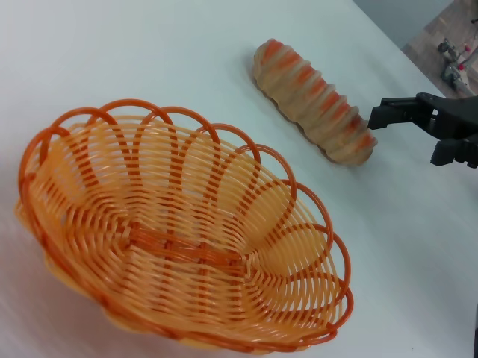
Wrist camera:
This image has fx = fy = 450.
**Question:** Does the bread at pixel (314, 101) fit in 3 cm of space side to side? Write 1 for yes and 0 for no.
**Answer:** 0

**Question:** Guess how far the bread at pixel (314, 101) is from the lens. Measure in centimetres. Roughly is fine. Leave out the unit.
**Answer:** 38

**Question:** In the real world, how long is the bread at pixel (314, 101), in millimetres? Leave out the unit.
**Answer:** 135

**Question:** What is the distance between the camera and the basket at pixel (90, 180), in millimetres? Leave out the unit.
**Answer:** 224

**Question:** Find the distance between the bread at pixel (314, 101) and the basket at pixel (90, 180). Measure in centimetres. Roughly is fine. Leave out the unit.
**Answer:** 22

